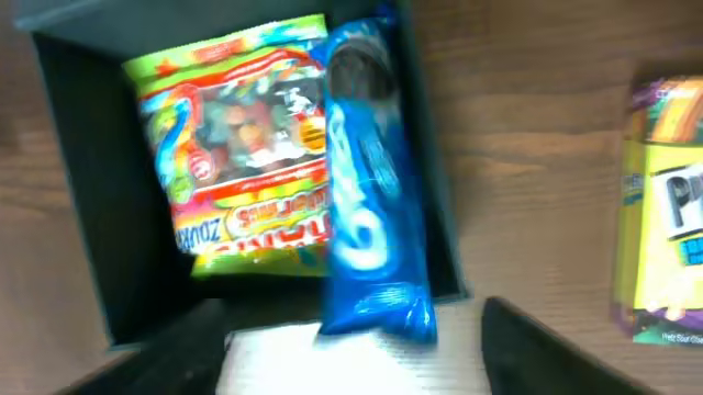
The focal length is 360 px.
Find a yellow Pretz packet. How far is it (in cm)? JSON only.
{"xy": [665, 219], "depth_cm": 19.1}
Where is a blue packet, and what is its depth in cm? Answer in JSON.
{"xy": [368, 188], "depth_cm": 17.3}
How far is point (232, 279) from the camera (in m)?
0.233
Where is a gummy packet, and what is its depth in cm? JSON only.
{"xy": [243, 143], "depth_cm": 22.7}
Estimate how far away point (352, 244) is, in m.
0.173
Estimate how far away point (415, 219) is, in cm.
17.9
